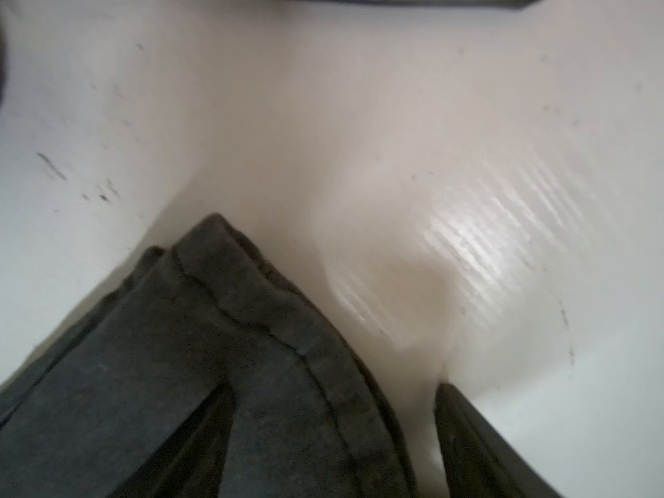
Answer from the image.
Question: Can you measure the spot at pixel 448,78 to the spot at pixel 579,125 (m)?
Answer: Looks like 0.034 m.

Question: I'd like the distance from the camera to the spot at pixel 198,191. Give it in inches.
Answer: 3.1 in, roughly.

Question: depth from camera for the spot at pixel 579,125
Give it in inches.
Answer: 2.7 in or so.

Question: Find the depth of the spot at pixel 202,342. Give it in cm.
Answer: I'd say 8.5 cm.

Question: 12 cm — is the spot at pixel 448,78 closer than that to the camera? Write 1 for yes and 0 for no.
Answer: 1

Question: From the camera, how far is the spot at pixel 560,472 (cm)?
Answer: That's 9.9 cm.

